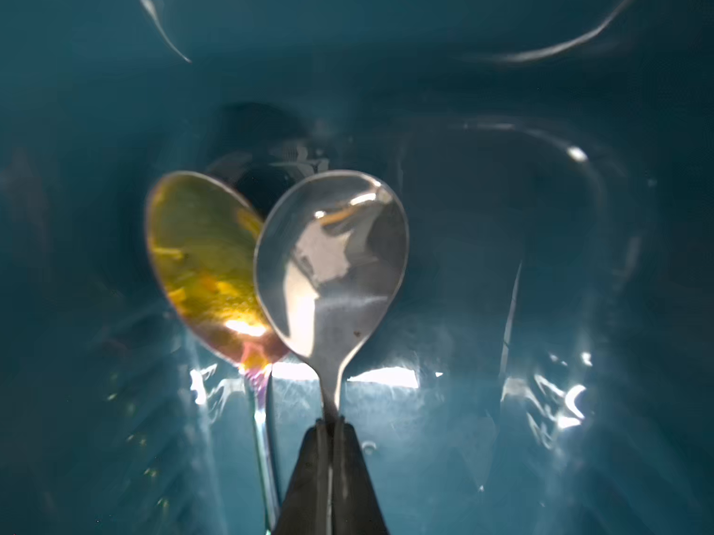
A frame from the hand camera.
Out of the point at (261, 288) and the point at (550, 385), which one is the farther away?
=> the point at (550, 385)
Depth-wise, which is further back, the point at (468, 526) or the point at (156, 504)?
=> the point at (468, 526)
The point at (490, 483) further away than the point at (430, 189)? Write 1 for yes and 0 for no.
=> 1
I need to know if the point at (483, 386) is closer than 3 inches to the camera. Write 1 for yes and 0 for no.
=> 0
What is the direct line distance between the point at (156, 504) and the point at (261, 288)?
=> approx. 3.4 inches
